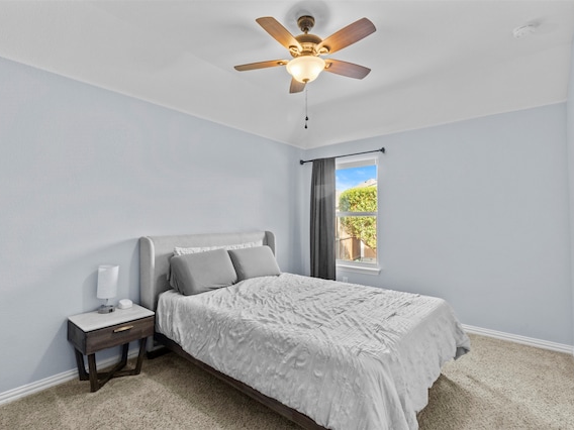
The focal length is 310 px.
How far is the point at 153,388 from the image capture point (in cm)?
233

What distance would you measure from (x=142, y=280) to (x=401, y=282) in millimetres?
3091

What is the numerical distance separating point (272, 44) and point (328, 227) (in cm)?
270

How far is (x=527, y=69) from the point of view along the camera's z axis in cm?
290

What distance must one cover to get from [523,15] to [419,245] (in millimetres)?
2447

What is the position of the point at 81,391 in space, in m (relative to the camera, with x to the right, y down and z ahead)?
(-1.56, 1.33, 2.26)

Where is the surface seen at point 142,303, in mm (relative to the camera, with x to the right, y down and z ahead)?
(-1376, 843, 2876)

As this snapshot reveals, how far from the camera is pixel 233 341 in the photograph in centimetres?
208

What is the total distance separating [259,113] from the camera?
386 cm

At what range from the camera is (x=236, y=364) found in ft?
6.60

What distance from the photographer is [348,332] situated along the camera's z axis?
1879 millimetres

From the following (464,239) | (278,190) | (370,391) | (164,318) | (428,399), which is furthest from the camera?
(278,190)

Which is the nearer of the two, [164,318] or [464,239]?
[164,318]

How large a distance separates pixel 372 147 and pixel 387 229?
1.14 metres

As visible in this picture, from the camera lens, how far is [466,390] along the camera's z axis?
235 cm

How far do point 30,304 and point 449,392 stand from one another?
10.5ft

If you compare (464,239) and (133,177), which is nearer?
(133,177)

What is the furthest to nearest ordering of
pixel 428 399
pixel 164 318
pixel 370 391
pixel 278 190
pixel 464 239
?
pixel 278 190, pixel 464 239, pixel 164 318, pixel 428 399, pixel 370 391

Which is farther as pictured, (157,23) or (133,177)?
(133,177)

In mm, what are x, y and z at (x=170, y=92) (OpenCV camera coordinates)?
(-1174, -1232, 3036)

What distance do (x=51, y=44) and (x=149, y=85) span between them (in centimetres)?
78

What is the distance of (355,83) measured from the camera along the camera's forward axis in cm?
334

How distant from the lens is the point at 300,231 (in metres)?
4.96
